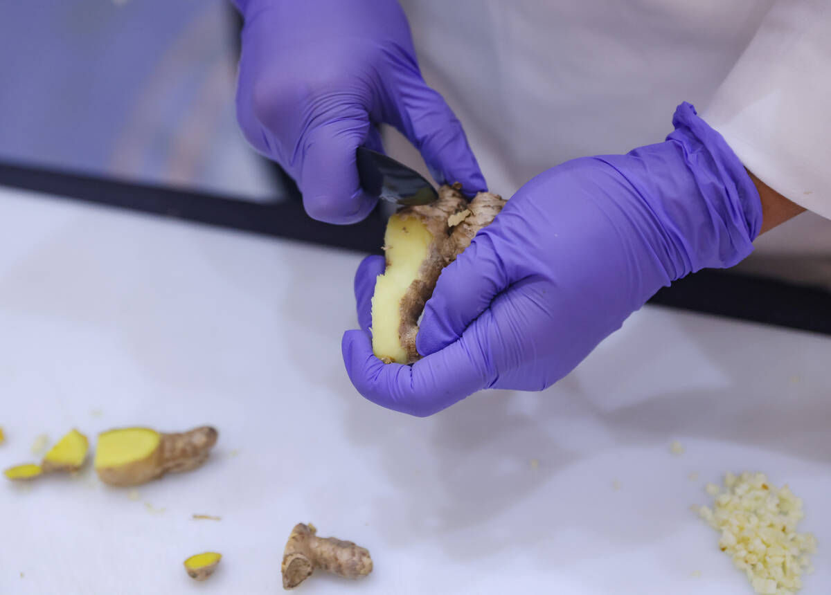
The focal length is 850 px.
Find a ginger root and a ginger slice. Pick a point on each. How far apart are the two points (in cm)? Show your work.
Ginger root: pixel (420, 265), depth ≈ 37.8 cm
Ginger slice: pixel (149, 453), depth ≈ 40.0 cm
Gap across the image ≈ 15.5 cm
Depth gap = 40.0 − 37.8 = 2.2 cm
Straight-line distance = √(gap across the image² + depth gap²) = √(15.5² + 2.2²) = 15.7 cm
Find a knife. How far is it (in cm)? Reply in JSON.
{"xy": [392, 179], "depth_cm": 36.9}
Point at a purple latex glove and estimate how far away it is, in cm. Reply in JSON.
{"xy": [565, 269], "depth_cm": 34.6}
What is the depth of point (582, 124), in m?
0.433
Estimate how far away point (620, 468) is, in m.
0.416
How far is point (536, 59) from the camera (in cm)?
42.1
